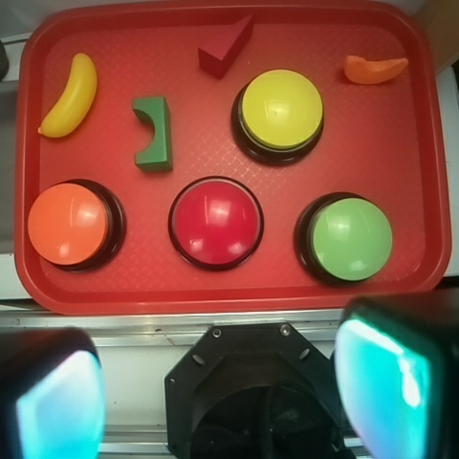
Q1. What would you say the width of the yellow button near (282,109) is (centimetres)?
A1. 7.7 centimetres.

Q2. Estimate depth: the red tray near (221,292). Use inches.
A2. 12.1 inches.

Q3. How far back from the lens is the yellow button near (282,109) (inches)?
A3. 11.0 inches.

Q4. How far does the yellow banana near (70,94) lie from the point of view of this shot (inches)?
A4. 11.7 inches.

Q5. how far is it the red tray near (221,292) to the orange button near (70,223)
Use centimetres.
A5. 15.2 centimetres.

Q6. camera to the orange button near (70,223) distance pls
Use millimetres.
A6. 274 millimetres.

